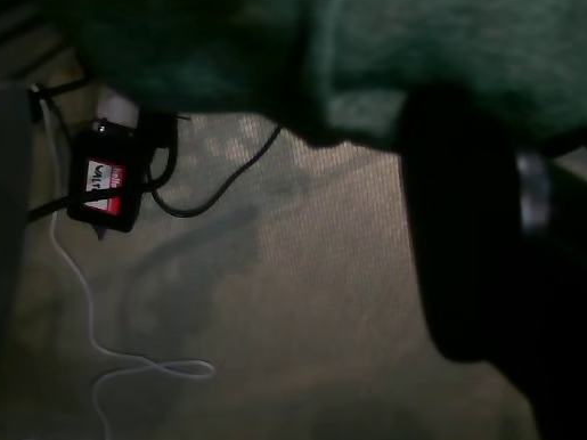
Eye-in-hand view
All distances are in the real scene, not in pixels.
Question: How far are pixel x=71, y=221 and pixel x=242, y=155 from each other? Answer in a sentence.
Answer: It's about 0.299 m.

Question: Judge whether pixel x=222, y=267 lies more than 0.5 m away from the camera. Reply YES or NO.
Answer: YES

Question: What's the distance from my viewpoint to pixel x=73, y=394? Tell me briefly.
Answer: Somewhere near 1.136 m.

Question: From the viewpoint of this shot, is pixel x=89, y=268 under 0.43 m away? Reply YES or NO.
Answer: NO

